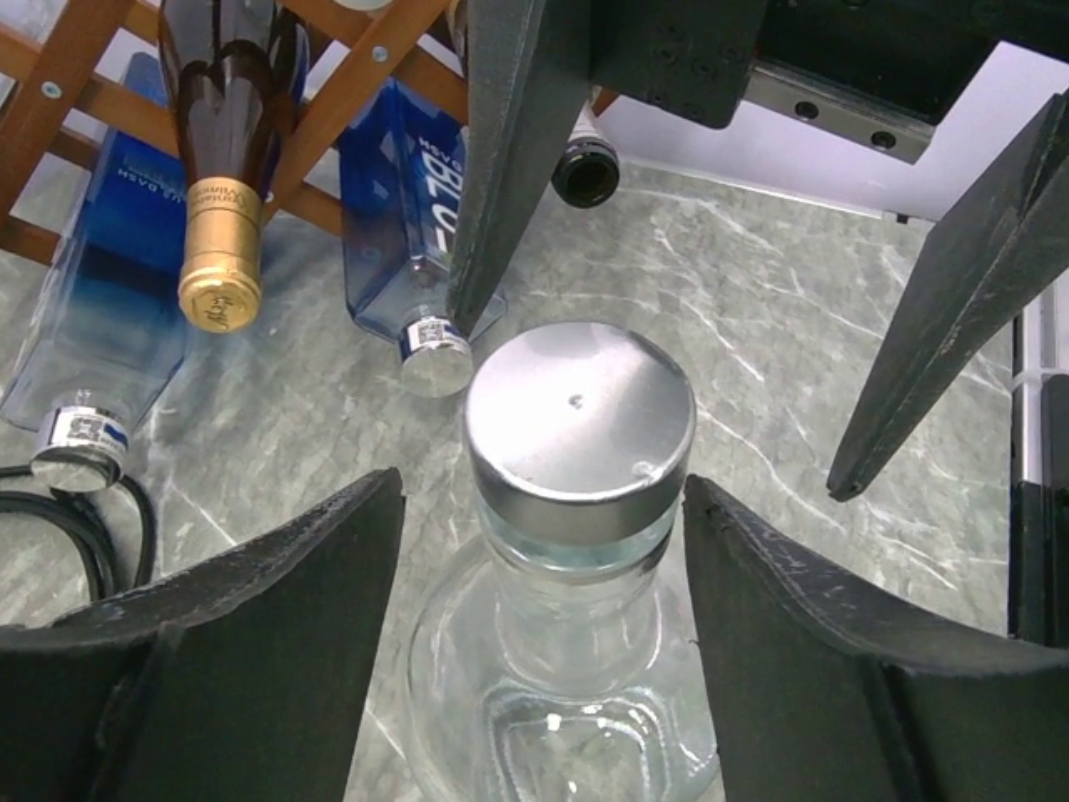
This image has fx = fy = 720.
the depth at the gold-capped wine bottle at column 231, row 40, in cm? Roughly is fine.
Roughly 35 cm from the viewpoint.
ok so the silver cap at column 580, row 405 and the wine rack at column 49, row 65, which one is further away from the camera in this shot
Probably the wine rack.
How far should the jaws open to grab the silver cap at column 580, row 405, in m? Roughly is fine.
Approximately 0.03 m.
